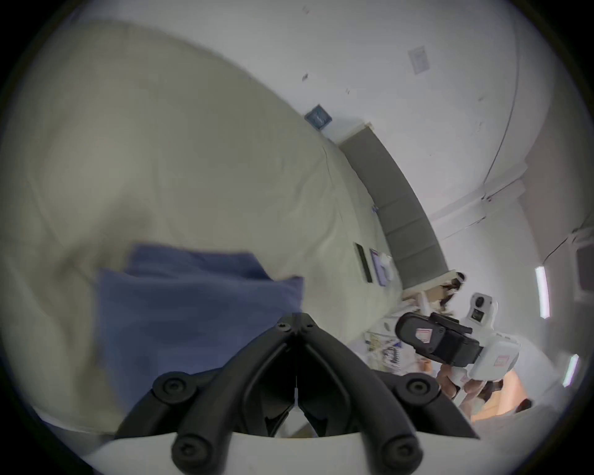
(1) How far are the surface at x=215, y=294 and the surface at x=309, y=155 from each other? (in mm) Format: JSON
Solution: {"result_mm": 685}
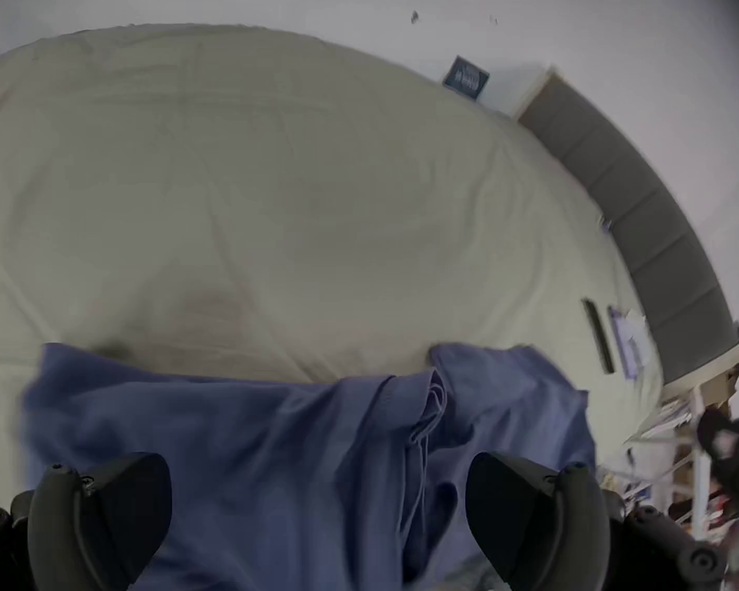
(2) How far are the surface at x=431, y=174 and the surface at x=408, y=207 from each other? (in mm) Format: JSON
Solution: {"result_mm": 126}
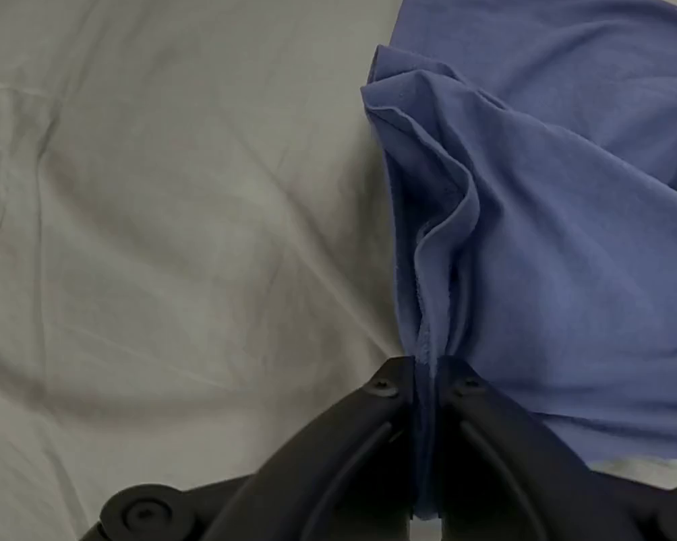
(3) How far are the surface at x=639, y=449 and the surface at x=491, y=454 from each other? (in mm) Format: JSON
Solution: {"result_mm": 124}
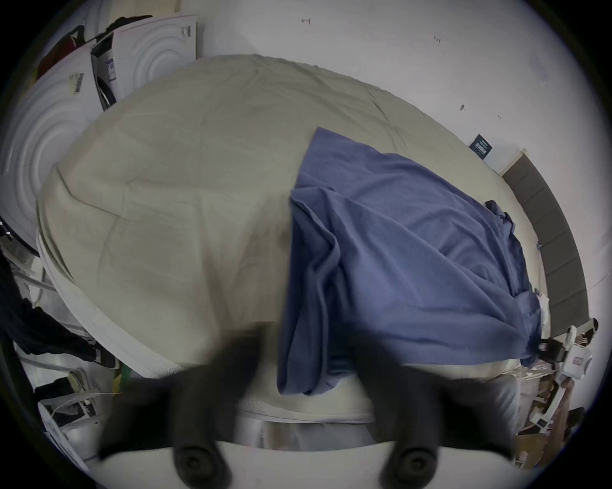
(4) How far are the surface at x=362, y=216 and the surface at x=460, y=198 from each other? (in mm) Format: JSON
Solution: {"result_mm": 239}
